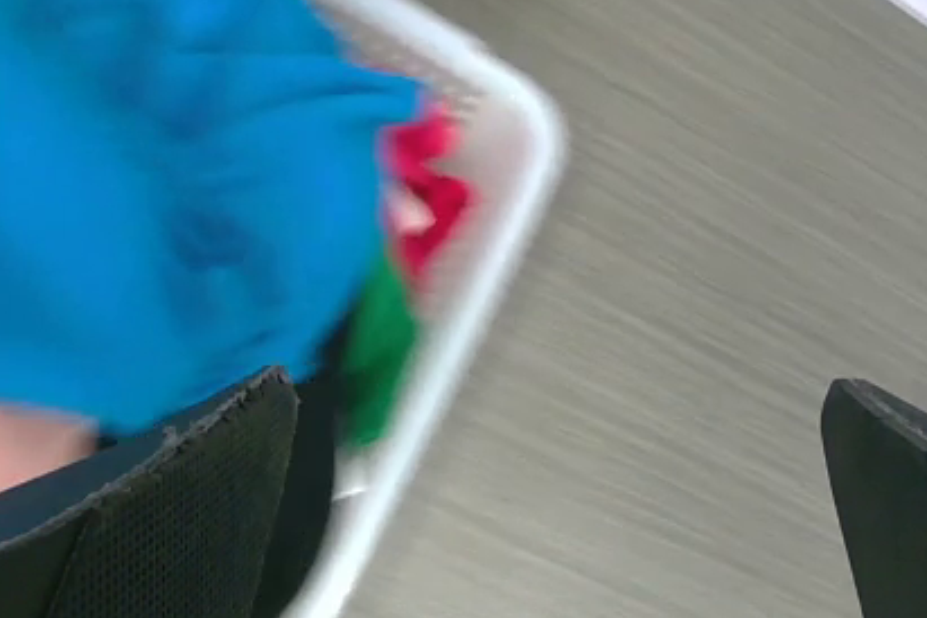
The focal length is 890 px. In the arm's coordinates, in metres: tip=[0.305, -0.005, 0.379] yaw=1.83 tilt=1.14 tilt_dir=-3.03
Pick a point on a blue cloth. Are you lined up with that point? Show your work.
Blue cloth: at (172, 235)
Spot straight below the gripper: (389, 454)
Gap right in the picture ≈ -0.082 m
Gap up in the picture ≈ 0.059 m
Picture right, in the arm's axes = (cos(yaw), sin(yaw)) = (cos(1.83), sin(1.83)) = (-0.256, 0.967)
Picture up, in the arm's axes = (-sin(yaw), cos(yaw)) = (-0.967, -0.256)
Move = gap right · picture right + gap up · picture up = -0.082 · (-0.256, 0.967) + 0.059 · (-0.967, -0.256) = (-0.036, -0.094) m
Target = tip + move = (0.305, -0.005) + (-0.036, -0.094) = (0.269, -0.099) m
Length of the move = √((-0.036)² + (-0.094)²) = 0.101 m
Lined up (within 0.02 m)? 0.101 ≥ 0.02, so no
